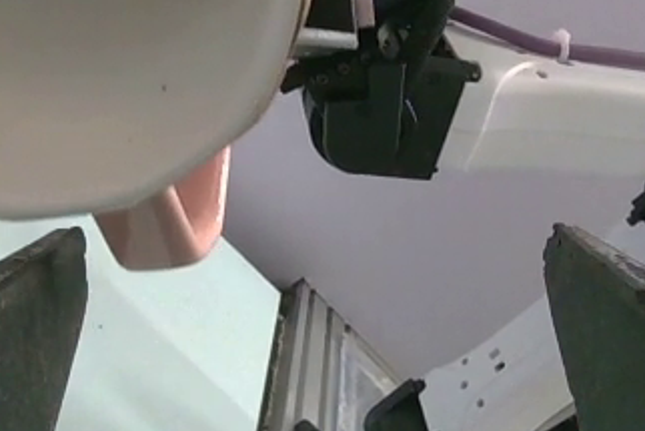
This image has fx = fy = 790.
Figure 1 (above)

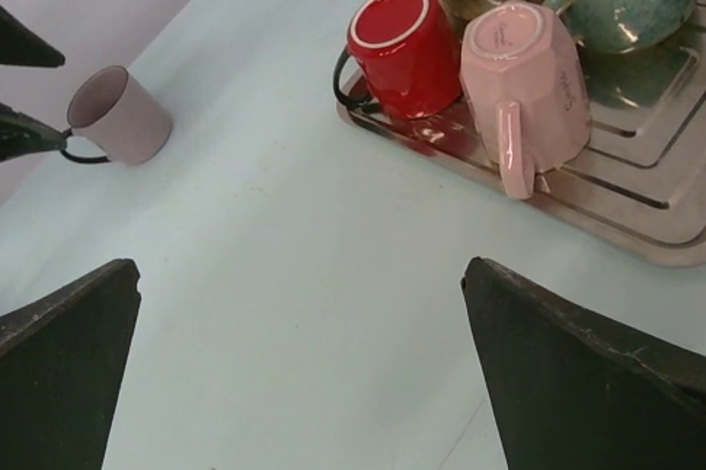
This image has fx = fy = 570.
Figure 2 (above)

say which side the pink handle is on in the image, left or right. right
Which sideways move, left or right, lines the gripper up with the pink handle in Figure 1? left
